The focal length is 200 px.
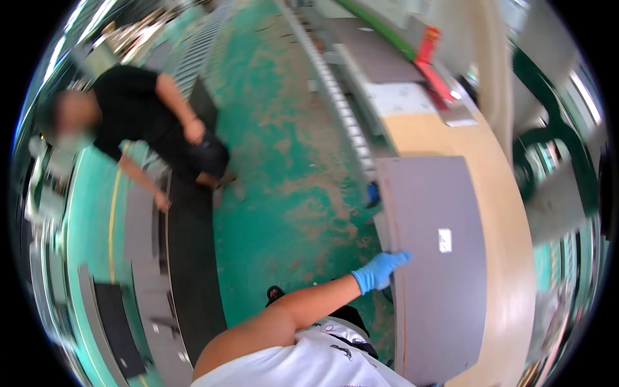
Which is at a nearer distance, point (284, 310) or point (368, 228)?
point (284, 310)

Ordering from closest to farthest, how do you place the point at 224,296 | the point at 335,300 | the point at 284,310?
the point at 284,310 < the point at 335,300 < the point at 224,296

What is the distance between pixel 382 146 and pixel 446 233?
128.0 cm

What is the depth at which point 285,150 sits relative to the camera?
169.6 centimetres

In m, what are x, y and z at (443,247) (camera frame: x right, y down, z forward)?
(0.348, 0.150, 0.429)

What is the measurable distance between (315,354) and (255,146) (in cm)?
171.1

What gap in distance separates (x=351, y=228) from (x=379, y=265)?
1030 mm

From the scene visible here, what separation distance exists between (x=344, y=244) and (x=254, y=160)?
40.05 inches

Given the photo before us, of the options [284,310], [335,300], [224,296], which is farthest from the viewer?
[224,296]

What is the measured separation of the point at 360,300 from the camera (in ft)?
3.79

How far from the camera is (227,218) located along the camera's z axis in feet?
4.77

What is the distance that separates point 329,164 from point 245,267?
43.20 inches

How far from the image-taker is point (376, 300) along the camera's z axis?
118.6 cm

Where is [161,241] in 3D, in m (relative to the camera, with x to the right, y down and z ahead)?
(-1.021, 0.344, 1.005)

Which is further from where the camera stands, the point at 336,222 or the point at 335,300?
the point at 336,222

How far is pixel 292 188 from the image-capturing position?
1.55 metres

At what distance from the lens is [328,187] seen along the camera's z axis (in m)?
1.54

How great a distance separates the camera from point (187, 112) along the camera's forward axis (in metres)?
0.67

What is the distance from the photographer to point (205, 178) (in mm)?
1258

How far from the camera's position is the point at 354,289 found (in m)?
0.40

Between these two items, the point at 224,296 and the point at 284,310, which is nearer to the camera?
the point at 284,310

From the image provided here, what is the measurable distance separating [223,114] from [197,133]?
1.29 m

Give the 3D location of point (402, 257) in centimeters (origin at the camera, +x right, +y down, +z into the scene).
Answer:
(21.2, 15.9, 41.5)
